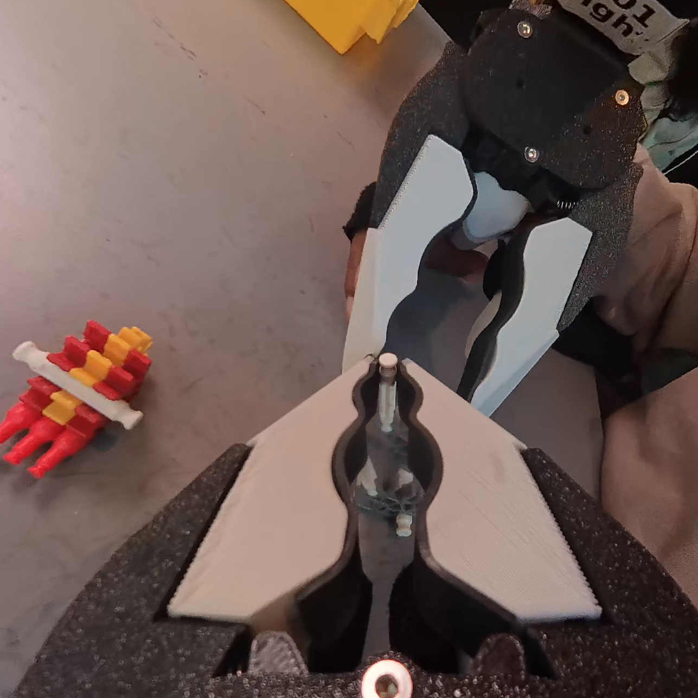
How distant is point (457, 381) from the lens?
24.6cm

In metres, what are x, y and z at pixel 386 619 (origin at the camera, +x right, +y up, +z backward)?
(0.014, -0.101, -0.149)

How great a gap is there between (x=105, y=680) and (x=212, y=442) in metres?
0.102

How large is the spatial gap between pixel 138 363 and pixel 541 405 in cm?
24.5

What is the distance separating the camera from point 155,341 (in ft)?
0.540

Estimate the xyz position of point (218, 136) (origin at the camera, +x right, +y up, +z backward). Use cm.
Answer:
(-6.2, 10.2, -24.4)

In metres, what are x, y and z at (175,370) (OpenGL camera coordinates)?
(-0.060, -0.010, -0.162)

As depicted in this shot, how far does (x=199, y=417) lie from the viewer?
15.7cm

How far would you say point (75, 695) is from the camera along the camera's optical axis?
0.173ft

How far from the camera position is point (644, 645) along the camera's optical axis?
51 millimetres

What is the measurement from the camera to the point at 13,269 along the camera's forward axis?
154 millimetres

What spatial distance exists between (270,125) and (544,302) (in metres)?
0.194

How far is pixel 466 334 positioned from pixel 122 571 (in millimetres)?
240

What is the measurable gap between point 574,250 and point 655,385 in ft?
0.952

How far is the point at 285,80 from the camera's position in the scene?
1.014 ft

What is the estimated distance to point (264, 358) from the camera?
0.185 metres

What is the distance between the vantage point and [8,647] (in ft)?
0.334
